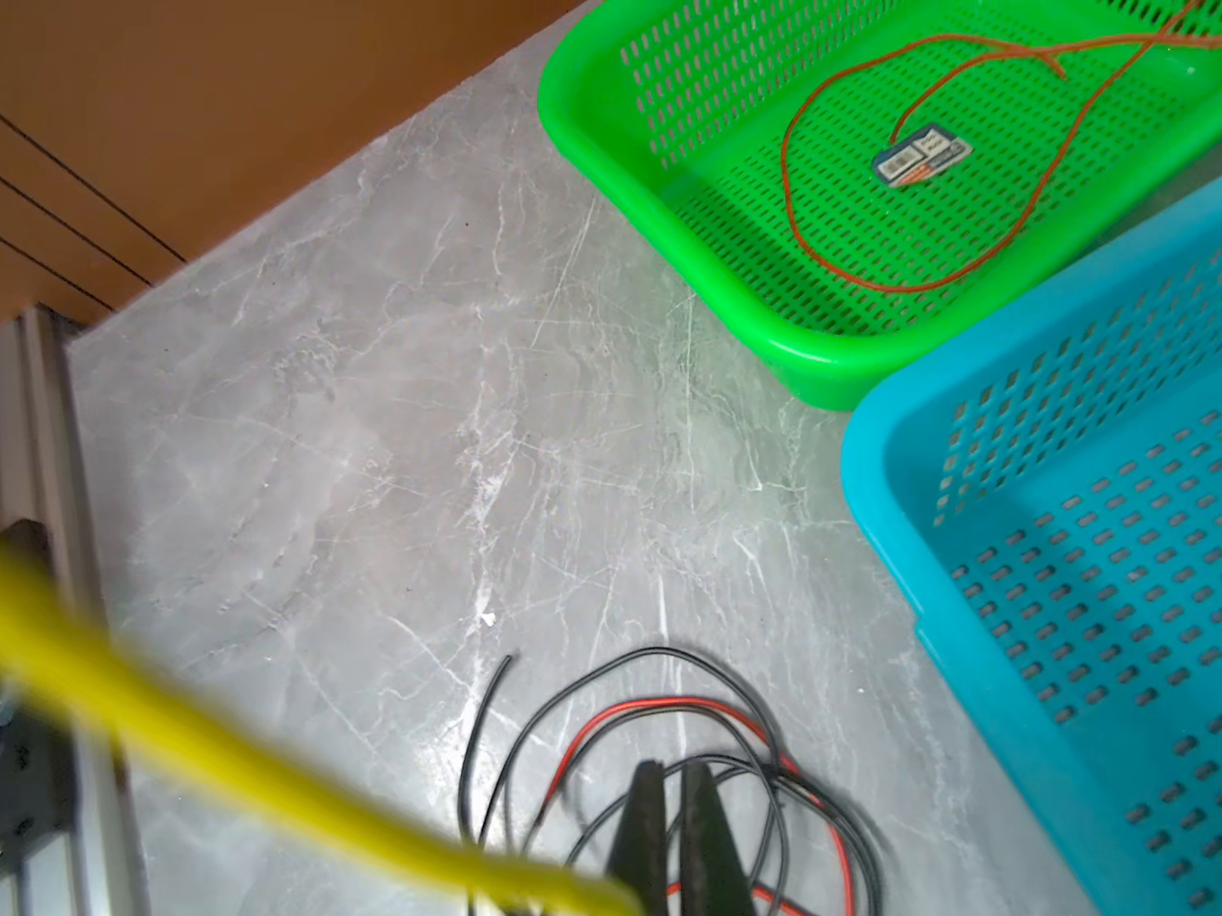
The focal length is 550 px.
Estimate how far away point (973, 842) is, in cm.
21.5
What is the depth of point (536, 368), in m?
0.34
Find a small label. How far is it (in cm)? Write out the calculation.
Position in the image: (932, 151)
Edges: (881, 179), (955, 136)
Apparent span = √((955 - 881)² + (179 - 136)²) = 86 px
Physical span ≈ 5.5 cm
Depth = focal length × physical span / apparent span = 550 × 5.5 / 86 = 35.2 cm
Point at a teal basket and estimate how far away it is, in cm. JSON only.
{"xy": [1166, 502], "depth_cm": 24.8}
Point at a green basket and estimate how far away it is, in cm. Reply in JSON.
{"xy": [676, 87], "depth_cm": 33.8}
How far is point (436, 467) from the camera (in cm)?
32.7
